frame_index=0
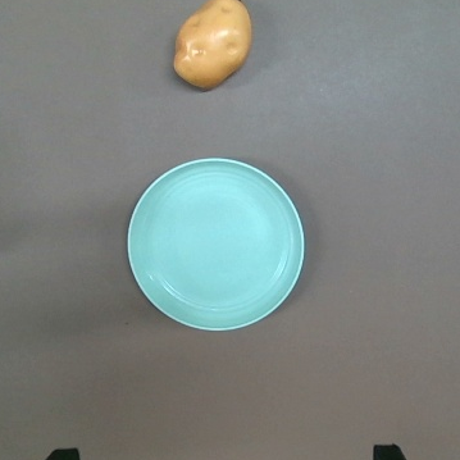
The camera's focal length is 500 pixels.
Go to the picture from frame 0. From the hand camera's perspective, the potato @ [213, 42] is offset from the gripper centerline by 23.1 centimeters up.
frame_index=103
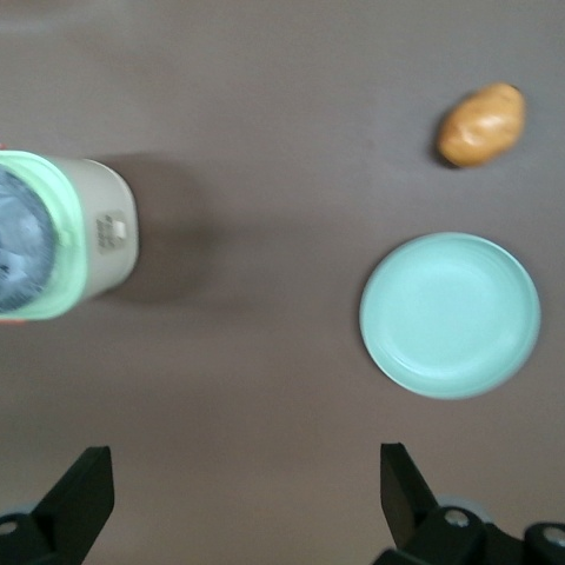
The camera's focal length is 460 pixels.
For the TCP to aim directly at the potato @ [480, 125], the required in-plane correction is 21.1 centimeters to the right and 17.3 centimeters up.
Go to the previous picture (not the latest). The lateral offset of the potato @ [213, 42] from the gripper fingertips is 4.0 centimeters to the left.
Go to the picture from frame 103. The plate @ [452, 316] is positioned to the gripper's right.
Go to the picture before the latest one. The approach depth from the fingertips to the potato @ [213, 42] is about 35.3 centimeters.
